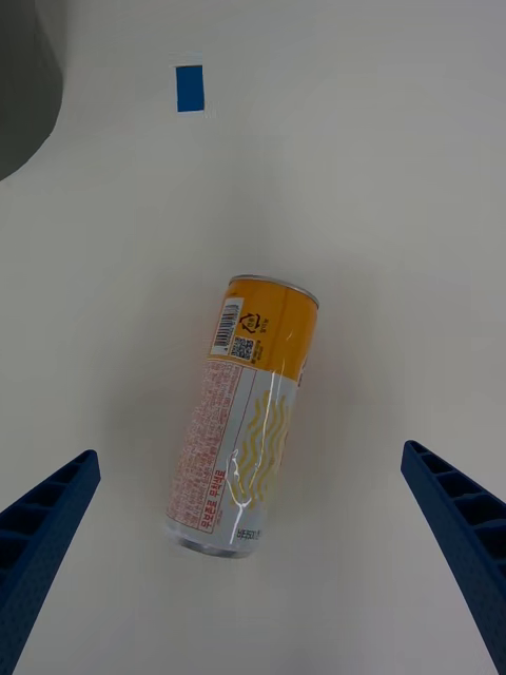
* **the can @ (248, 411) est. width:** 2 inches
* **the can @ (248, 411) length estimate:** 5 inches
